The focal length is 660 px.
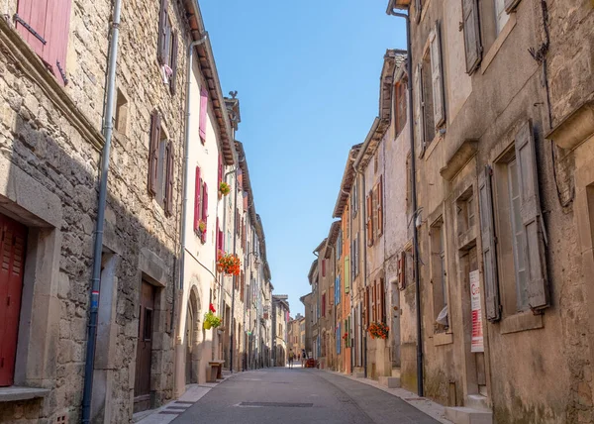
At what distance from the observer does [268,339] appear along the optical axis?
54375mm

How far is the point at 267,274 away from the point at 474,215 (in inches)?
1791

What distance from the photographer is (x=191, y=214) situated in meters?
13.4

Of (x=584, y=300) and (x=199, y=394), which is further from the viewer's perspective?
(x=199, y=394)

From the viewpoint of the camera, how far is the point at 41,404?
5.62 metres

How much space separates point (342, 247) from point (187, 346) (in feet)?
50.7

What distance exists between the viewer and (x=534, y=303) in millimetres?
5957

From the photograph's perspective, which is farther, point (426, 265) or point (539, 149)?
point (426, 265)

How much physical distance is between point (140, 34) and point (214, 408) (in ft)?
17.7

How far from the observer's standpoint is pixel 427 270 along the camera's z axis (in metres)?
11.1

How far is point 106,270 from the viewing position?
7.77m

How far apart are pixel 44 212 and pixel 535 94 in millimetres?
4530

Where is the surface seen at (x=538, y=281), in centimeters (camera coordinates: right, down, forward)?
(214, 62, 586)

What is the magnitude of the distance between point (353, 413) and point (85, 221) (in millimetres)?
4658

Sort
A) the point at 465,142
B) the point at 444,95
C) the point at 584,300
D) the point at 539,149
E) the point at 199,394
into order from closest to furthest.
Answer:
the point at 584,300 → the point at 539,149 → the point at 465,142 → the point at 444,95 → the point at 199,394

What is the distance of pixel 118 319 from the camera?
8031 mm

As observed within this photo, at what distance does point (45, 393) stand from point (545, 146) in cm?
484

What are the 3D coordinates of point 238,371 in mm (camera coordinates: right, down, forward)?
(-2293, 6186, 25656)

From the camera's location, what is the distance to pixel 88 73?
6.87m

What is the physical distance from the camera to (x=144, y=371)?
9.76 metres

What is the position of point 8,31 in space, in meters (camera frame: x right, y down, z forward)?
(-2.02, -1.27, 4.62)

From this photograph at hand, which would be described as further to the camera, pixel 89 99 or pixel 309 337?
pixel 309 337

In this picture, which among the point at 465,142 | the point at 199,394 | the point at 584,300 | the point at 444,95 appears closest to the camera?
the point at 584,300
